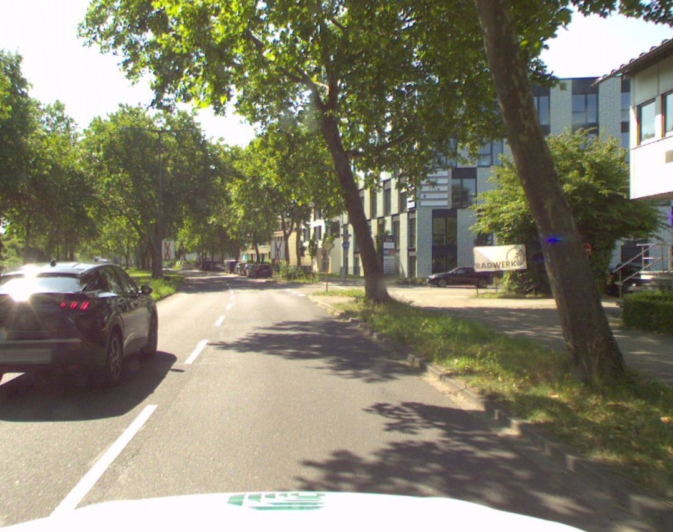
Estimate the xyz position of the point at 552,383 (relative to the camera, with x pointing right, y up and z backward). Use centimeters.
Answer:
(230, -128, -697)

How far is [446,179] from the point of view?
188ft

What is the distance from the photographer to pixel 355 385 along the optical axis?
791 centimetres

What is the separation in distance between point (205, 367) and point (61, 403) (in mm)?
2790

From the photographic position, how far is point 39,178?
134 ft

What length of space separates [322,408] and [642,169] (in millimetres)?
21146

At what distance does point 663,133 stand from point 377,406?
20.0 m

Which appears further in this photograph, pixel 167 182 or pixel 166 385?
pixel 167 182

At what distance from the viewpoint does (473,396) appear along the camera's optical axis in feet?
22.8

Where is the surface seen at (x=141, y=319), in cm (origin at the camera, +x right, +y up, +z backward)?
(-312, -83, -922)

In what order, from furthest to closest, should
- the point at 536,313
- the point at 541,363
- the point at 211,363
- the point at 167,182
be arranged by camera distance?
the point at 167,182 > the point at 536,313 > the point at 211,363 > the point at 541,363

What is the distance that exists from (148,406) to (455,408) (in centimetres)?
333

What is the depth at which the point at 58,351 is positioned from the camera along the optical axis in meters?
6.25

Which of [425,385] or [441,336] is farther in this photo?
[441,336]

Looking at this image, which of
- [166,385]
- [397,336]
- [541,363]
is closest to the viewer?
[166,385]

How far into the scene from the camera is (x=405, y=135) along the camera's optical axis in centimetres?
2151

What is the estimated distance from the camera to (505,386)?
7084 millimetres

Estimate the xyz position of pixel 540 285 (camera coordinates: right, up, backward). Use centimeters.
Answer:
(966, -95, -3094)

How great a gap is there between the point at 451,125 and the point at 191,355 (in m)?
14.5

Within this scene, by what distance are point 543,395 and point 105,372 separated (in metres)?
4.93

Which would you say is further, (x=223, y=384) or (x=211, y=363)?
(x=211, y=363)

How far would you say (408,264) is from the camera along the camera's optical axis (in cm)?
5982

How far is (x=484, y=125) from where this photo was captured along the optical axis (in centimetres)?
2268
